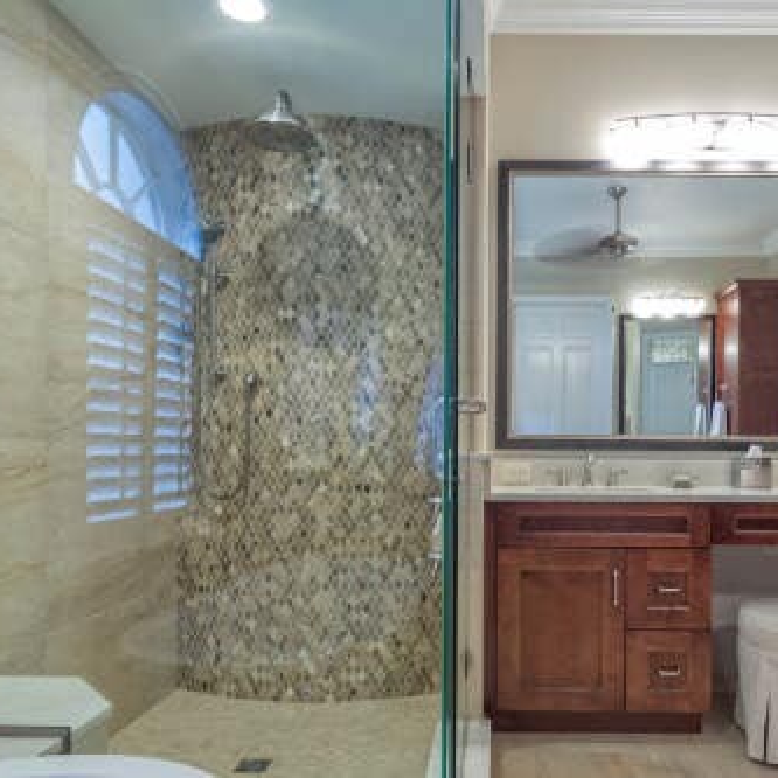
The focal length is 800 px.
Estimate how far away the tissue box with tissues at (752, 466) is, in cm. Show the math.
Endpoints: (754, 444), (754, 488)
Actual size ≈ 16.4 cm
Size in pixels = 488 − 444 = 44 px
Distance from the camera = focal length × actual size ÷ size in pixels = 800 × 16.4 ÷ 44 = 298.2 cm
